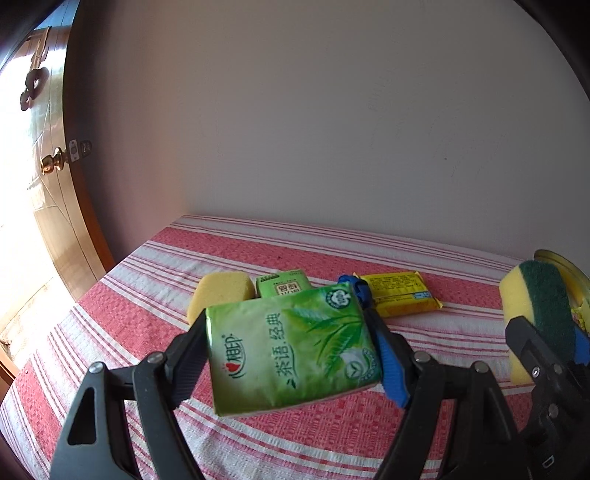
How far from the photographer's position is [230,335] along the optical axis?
0.295 feet

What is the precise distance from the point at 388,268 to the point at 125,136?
62.1cm

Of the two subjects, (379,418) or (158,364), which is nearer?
(158,364)

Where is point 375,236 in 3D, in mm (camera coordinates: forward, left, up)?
(337, -137, 26)

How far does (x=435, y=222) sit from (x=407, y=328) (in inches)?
8.52

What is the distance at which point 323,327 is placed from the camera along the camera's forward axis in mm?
92

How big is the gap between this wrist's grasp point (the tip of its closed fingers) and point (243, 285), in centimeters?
8.1

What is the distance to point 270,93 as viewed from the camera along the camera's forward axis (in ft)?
0.94

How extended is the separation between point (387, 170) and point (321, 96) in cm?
14.7

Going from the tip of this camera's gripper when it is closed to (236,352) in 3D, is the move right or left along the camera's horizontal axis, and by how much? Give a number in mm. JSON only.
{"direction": "left", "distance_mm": 21}

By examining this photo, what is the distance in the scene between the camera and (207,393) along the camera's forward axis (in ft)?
0.46

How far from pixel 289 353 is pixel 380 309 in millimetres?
133

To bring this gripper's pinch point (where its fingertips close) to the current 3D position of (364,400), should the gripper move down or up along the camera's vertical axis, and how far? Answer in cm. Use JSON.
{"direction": "down", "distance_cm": 7.2}

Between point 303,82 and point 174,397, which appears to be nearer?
point 174,397

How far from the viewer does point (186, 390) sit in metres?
0.07

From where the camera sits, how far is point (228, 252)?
303 millimetres

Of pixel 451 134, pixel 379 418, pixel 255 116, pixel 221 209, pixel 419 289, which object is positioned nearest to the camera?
pixel 379 418

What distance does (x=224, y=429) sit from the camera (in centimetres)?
11.5

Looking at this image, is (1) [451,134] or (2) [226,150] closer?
(1) [451,134]

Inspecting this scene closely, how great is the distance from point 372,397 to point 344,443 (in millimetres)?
42

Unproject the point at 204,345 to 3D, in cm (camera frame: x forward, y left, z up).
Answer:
(9.2, 3.8, -4.2)

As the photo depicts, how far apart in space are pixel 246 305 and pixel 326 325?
0.121ft

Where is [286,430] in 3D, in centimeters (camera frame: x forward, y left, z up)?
(11.7, 0.1, -11.8)

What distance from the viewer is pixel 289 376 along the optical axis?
7.9 centimetres

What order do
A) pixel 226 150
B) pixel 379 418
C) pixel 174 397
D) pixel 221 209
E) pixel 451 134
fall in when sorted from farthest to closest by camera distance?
1. pixel 221 209
2. pixel 226 150
3. pixel 451 134
4. pixel 379 418
5. pixel 174 397

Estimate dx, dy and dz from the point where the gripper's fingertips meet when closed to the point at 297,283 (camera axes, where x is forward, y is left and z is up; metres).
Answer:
(0.075, -0.009, 0.007)

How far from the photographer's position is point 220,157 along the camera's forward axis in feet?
1.20
